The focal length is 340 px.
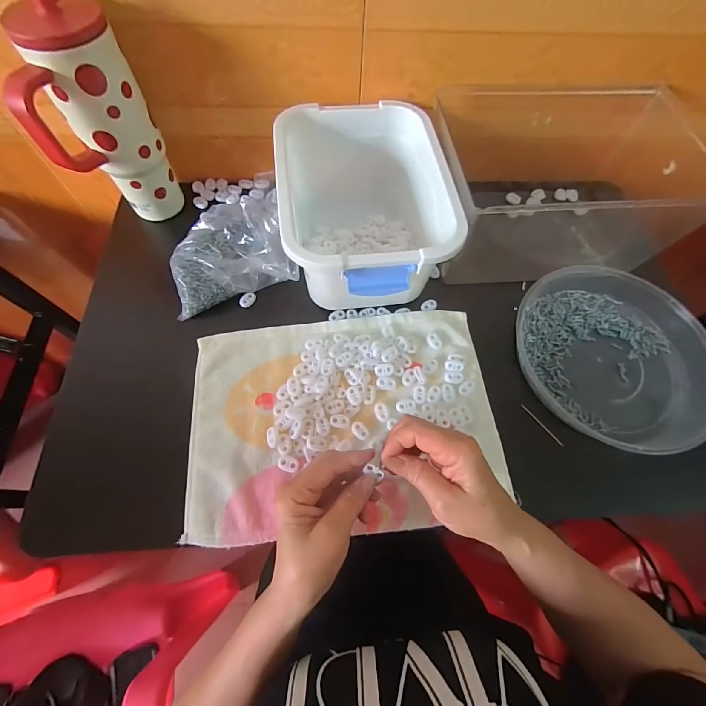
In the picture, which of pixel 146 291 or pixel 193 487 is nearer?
pixel 193 487

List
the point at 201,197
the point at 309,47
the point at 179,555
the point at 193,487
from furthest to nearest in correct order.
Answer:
the point at 179,555 > the point at 201,197 > the point at 309,47 > the point at 193,487

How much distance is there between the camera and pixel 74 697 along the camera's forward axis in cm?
60.0

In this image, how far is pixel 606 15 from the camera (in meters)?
0.382

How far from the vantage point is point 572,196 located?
542 millimetres

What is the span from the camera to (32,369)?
2.233 feet

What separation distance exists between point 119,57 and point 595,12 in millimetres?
513

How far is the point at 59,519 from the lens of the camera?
1.187 ft

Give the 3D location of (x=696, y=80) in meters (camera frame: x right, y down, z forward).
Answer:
(0.458, -0.363, 0.453)

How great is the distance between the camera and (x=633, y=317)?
0.458 m

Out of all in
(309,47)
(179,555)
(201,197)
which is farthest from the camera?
(179,555)

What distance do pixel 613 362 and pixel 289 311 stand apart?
1.363 feet

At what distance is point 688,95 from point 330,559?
73.2 centimetres

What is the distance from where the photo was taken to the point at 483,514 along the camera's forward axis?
256 mm

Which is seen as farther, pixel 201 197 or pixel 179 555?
pixel 179 555

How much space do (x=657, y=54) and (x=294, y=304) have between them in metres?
0.557

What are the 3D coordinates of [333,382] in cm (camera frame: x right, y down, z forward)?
(-2.2, 3.4, 39.3)

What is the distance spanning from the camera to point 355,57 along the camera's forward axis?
1.314 ft

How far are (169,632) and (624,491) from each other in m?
1.223

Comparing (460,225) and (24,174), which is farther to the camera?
(24,174)

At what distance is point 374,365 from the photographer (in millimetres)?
398

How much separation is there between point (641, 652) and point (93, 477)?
1.848 feet

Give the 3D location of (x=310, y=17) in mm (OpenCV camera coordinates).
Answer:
(-46, -363, 368)
